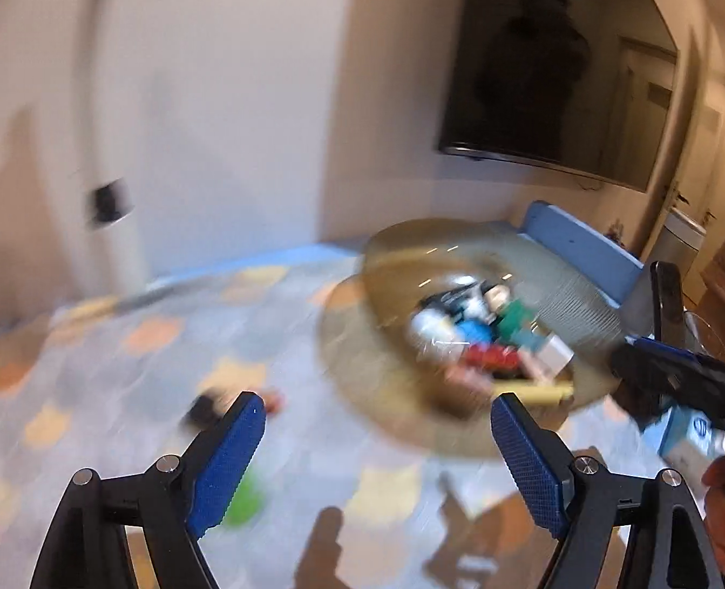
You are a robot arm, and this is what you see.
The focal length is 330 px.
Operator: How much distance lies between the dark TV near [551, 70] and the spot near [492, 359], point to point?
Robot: Estimated: 39.8 cm.
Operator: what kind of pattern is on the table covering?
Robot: it has orange and yellow patches scattered over a pale grey background.
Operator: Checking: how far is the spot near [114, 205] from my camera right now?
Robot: Looks like 25.0 cm.
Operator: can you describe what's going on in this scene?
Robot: a two-fingered black gripper with blue pads is open over a table with a patterned covering. a tinted see-through bowl full of small colourful items sits on the table, and a couple of blurry things lie outside it. there's a dark screen on the wall behind, and part of someone's hand shows at the right edge.
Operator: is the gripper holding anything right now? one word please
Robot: no
